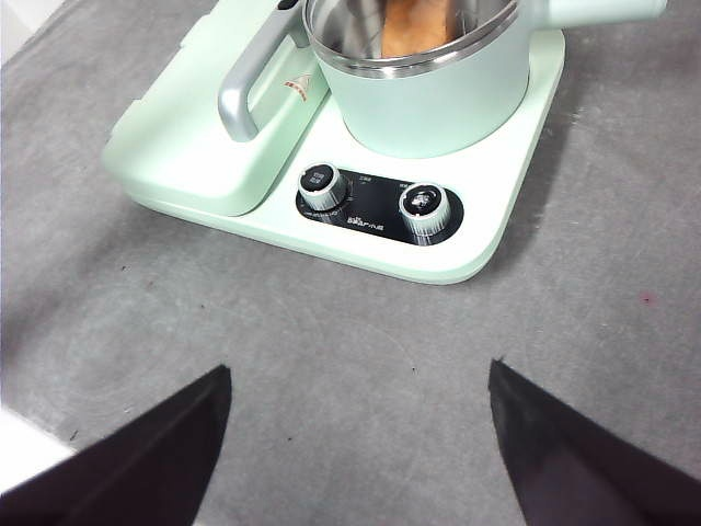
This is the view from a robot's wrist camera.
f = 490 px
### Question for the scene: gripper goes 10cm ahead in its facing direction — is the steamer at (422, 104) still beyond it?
yes

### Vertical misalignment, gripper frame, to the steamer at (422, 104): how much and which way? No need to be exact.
Offset is 5cm up.

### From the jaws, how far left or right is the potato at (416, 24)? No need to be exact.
That's 4cm to the right.

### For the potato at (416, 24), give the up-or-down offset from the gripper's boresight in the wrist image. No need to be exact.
Approximately 10cm up.

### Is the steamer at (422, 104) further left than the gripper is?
no

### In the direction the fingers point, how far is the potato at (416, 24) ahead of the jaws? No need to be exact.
The potato at (416, 24): 26cm.

